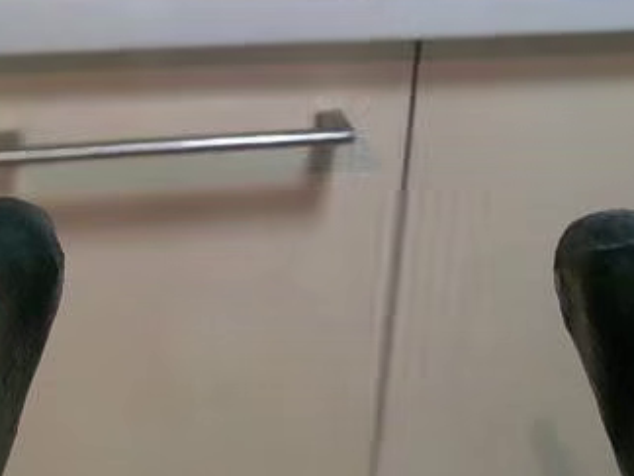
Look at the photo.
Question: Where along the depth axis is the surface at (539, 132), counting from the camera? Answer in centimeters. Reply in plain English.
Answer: In this image, the depth of the surface at (539, 132) is roughly 50.1 centimeters.

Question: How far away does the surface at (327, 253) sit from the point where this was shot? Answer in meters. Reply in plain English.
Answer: The surface at (327, 253) has a depth from the camera of 0.516 meters.

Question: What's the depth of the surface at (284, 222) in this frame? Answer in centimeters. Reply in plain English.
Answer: The surface at (284, 222) sits 49.5 centimeters from the camera.

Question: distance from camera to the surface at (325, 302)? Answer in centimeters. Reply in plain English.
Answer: The z-distance from the camera to the surface at (325, 302) is 53.7 centimeters.

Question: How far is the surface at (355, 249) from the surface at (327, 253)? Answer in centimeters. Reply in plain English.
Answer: The surface at (355, 249) and the surface at (327, 253) are 1.8 centimeters apart.

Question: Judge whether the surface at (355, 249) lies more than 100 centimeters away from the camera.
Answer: No

